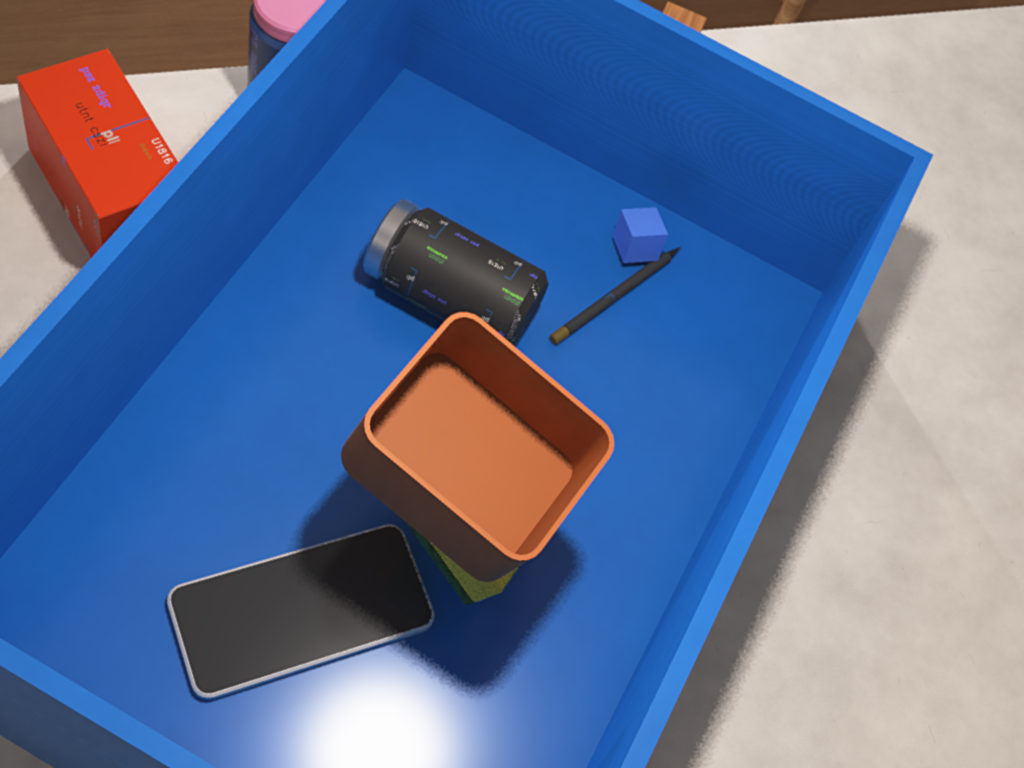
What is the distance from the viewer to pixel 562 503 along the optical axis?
0.806 meters

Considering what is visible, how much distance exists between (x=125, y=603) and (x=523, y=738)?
0.261 m

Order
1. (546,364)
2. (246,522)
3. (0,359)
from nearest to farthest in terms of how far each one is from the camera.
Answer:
(0,359)
(246,522)
(546,364)

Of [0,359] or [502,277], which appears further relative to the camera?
[502,277]

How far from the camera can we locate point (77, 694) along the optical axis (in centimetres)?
65.9

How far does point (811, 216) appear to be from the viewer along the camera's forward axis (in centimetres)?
102.5

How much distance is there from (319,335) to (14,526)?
245mm

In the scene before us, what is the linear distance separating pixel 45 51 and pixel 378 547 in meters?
1.486

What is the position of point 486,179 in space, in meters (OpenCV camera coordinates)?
(-0.020, -0.159, 1.074)

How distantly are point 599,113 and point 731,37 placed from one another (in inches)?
8.78

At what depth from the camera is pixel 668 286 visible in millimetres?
1055

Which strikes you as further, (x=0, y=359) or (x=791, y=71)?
(x=791, y=71)

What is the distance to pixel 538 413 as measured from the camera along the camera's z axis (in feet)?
2.754

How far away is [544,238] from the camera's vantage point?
1056 mm

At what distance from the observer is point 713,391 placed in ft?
3.329

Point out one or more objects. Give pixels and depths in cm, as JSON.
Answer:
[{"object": "bin", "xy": [478, 449], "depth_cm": 84.1}, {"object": "phone", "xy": [298, 611], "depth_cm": 86.5}]

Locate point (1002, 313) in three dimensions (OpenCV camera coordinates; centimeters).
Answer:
(39.3, -5.6, 110.7)

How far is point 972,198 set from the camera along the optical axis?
1.164 metres
